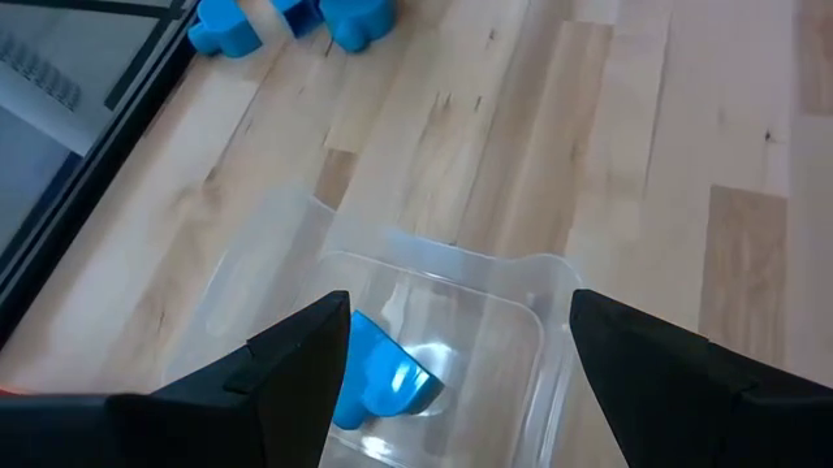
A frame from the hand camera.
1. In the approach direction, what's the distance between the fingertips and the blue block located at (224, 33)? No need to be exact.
35 centimeters
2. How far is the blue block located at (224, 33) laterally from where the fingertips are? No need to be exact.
20 centimeters to the left
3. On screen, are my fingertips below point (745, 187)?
yes
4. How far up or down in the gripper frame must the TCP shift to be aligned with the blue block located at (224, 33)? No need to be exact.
10 centimeters up
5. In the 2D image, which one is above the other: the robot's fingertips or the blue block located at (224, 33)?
the blue block located at (224, 33)
